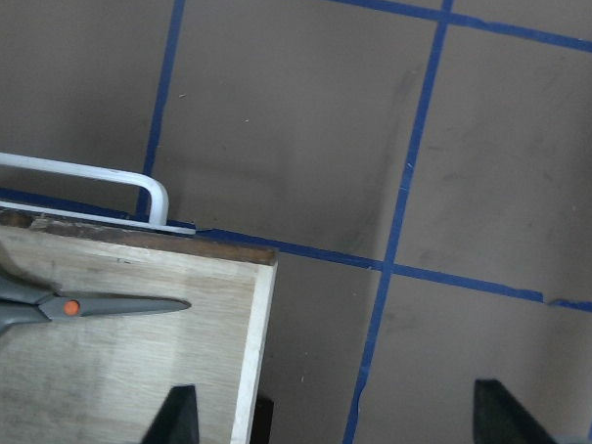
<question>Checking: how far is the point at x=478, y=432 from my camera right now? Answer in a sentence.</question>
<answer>The camera is separated from the point at x=478, y=432 by 5.6 in.</answer>
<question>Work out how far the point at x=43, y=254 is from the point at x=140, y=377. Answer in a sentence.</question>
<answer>The distance separating the point at x=43, y=254 and the point at x=140, y=377 is roughly 4.4 in.</answer>
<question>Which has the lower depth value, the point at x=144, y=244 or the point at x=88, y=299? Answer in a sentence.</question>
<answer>Comparing how far the point at x=144, y=244 and the point at x=88, y=299 are from the camera, the nearer is the point at x=144, y=244.</answer>
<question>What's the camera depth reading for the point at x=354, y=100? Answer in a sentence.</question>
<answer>Relative to the camera, the point at x=354, y=100 sits at a depth of 16.8 in.</answer>
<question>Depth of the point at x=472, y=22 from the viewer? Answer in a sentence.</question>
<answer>The point at x=472, y=22 lies at roughly 16.5 in from the camera.</answer>
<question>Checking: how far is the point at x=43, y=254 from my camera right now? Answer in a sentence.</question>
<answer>The photo places the point at x=43, y=254 at a depth of 12.8 in.</answer>
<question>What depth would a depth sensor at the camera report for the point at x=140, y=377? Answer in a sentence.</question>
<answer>Along the camera's viewing axis, the point at x=140, y=377 is 12.7 in out.</answer>
